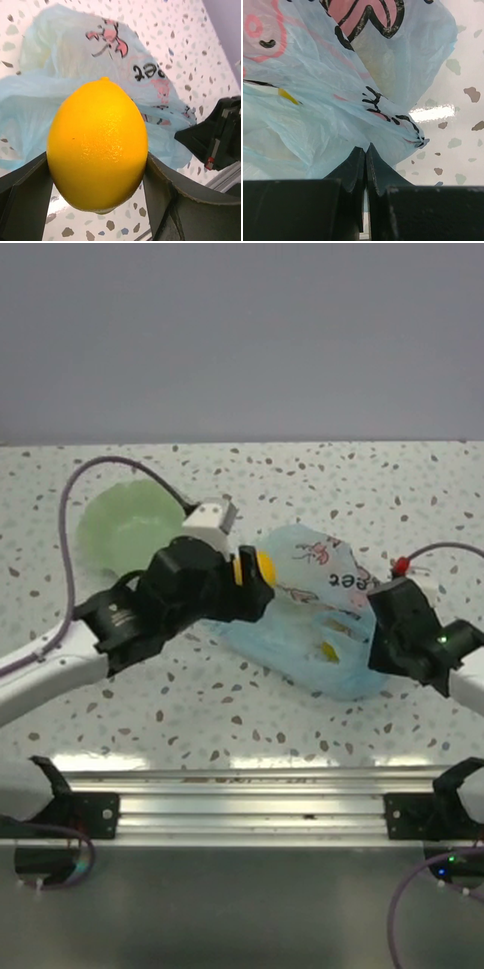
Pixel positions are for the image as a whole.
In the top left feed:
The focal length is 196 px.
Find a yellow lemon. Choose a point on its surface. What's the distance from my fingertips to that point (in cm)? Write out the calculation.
Where the fingertips would meet: pixel (97, 154), depth ≈ 14.8 cm
Yellow lemon: pixel (98, 143), depth ≈ 10.8 cm
Forward = object depth − fingertip depth = 10.8 − 14.8 = -4.0 cm
Right of the fingertips ≈ 0.2 cm
Down from the fingertips ≈ -1.2 cm
Total distance = √(forward² + right² + down²) = √((-4.0)² + 0.2² + (-1.2)²) = 4.2 cm
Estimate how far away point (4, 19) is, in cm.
34.2
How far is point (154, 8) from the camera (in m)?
0.496
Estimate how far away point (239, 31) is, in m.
0.563
